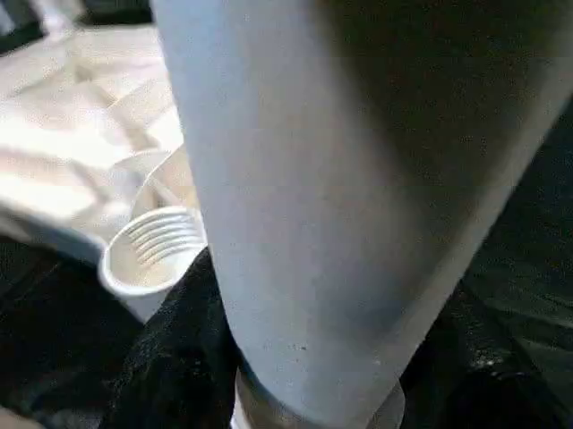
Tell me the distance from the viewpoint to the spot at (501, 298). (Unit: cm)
23.0 centimetres
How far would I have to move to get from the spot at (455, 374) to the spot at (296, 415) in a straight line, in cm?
3.6 centimetres
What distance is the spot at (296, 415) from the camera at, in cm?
8.0 centimetres
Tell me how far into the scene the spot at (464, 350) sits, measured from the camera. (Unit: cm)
6.8 centimetres
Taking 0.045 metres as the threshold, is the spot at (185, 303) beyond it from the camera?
yes
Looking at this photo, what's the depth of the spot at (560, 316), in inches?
8.4 inches
